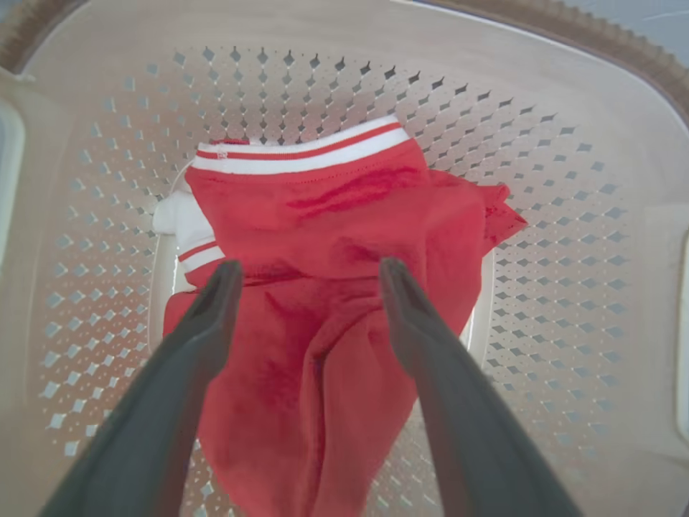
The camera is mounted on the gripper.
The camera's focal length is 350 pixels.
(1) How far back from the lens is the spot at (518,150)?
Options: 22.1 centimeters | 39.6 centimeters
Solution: 22.1 centimeters
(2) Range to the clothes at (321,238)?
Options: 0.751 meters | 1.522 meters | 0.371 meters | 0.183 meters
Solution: 0.183 meters
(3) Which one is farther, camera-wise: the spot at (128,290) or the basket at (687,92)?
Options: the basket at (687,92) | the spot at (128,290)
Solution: the spot at (128,290)
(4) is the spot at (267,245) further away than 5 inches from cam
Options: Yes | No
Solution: Yes
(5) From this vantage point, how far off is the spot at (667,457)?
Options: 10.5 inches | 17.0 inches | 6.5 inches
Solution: 6.5 inches
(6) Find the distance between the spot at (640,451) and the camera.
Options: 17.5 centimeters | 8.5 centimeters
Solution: 17.5 centimeters
